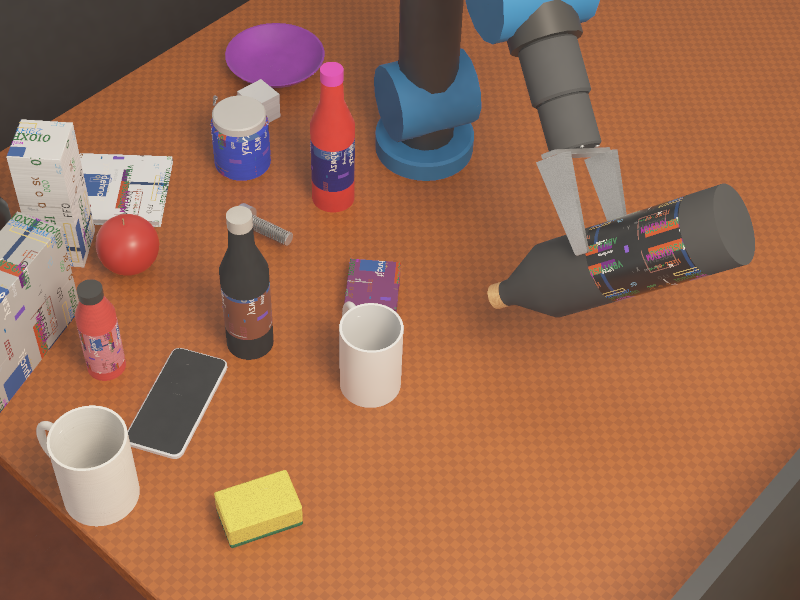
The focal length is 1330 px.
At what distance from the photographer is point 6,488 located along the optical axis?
2.658m

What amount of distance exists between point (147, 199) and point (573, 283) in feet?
2.245

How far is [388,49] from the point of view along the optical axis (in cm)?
210.3

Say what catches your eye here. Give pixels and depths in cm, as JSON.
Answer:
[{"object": "sponge", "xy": [258, 508], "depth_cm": 150.3}]

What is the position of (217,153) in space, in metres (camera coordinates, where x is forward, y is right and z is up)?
(1.873, -0.257, 0.206)

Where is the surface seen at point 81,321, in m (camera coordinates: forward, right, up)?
(1.583, -0.379, -0.026)

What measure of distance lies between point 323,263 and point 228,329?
198 millimetres

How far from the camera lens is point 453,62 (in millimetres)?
1802

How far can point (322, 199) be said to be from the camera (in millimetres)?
1850

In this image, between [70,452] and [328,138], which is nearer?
[70,452]

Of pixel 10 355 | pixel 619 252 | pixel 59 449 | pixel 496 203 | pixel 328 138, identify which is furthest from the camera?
pixel 496 203

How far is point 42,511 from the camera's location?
2626 millimetres

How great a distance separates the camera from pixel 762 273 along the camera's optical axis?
1.812m

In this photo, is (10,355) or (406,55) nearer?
(10,355)

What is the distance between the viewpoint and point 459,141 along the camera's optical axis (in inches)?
75.43

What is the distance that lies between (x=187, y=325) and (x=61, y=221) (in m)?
0.210

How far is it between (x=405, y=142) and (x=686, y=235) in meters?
0.632

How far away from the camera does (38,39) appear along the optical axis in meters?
2.294
